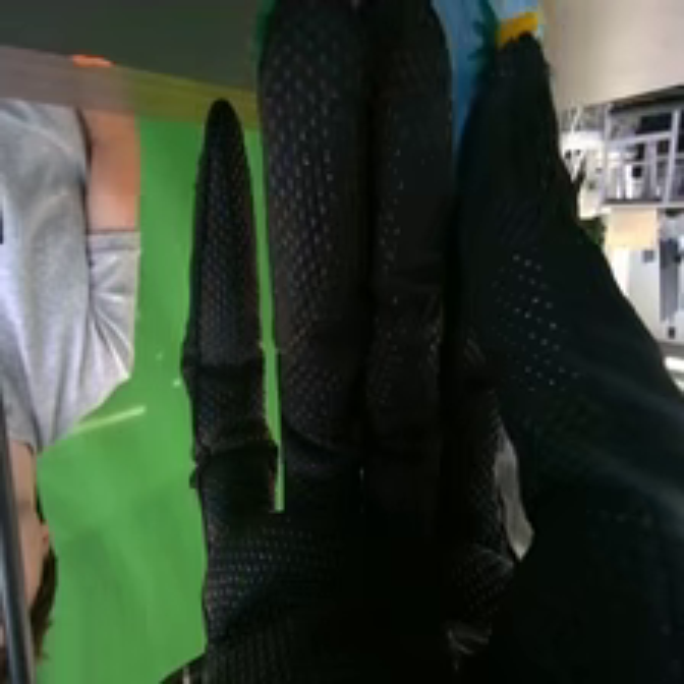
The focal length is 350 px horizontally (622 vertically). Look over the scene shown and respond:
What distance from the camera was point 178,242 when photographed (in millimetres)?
1164

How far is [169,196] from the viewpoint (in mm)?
1133

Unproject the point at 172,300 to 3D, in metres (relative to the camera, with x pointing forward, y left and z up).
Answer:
(1.164, 0.585, 0.074)

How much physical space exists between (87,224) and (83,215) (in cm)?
1.2

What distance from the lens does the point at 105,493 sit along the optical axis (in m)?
1.077

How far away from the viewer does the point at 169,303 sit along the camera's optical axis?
1159mm

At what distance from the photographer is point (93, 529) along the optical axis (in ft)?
3.474

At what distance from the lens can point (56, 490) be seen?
99.9 cm

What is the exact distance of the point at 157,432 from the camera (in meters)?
1.158

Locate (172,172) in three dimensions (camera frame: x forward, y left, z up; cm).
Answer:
(113.1, 56.9, 31.0)

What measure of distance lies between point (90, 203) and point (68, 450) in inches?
22.29

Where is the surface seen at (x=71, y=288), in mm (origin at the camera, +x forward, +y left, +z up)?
(673, 538, 57)

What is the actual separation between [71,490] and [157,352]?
322 mm

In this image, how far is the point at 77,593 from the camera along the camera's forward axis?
1.032 metres

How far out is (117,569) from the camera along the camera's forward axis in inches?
43.43

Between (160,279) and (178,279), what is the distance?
57 mm
